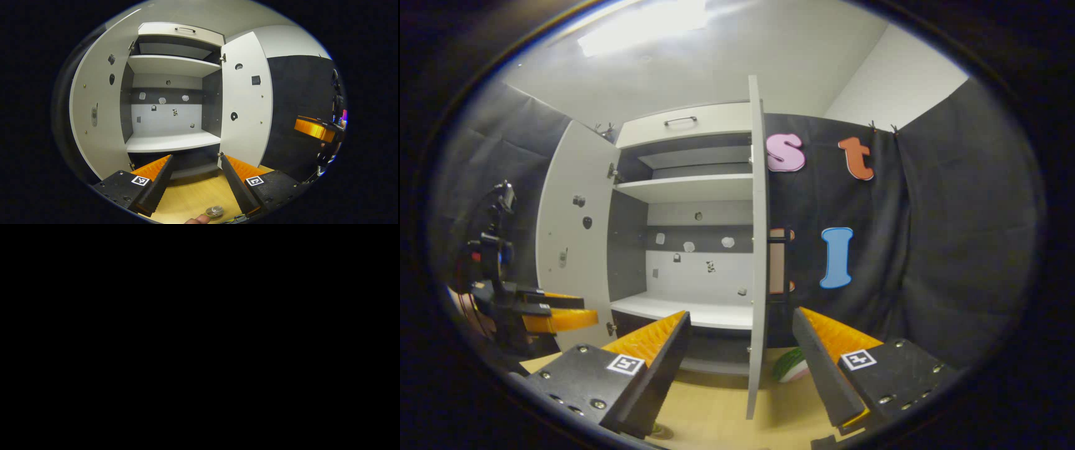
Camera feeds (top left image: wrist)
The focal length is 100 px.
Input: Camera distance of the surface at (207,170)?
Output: 18in
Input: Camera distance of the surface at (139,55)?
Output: 12in
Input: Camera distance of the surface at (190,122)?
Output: 28in
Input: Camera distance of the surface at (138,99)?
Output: 21in
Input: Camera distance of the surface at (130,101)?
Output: 19in
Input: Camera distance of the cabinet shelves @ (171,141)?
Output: 18in
